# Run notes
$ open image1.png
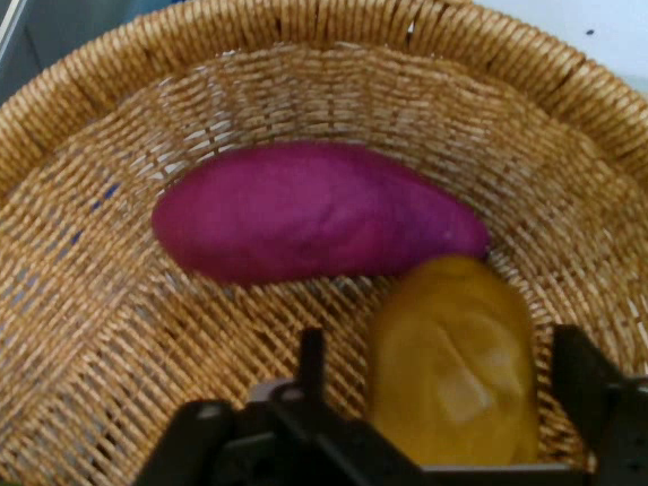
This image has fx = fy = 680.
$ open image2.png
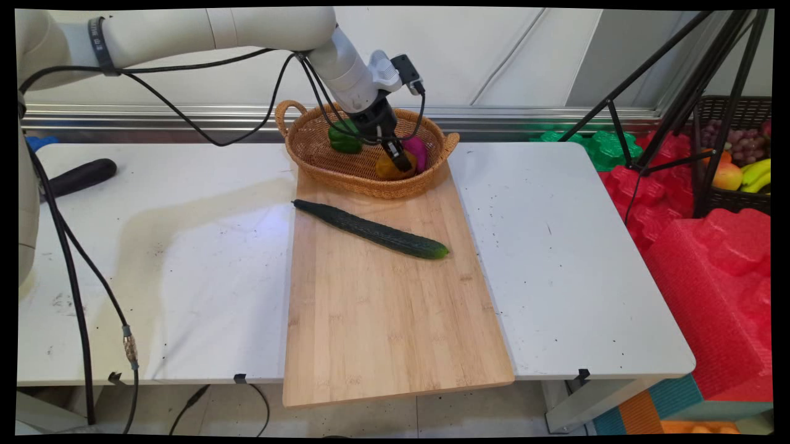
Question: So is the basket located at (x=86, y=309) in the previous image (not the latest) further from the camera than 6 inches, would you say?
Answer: yes

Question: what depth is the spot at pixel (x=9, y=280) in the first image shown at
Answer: 9.6 inches

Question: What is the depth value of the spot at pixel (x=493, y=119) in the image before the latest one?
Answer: 9.1 inches

